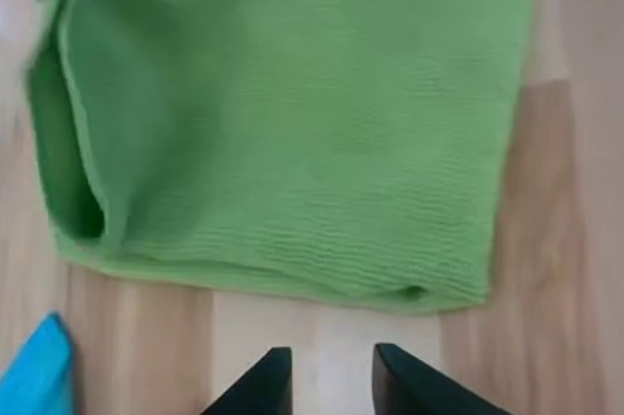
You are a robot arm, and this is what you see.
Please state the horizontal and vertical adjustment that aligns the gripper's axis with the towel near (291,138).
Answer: left: 0.6 centimetres, up: 3.4 centimetres
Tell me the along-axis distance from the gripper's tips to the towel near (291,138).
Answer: about 12.2 centimetres
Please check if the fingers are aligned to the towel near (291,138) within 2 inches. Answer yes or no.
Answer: yes
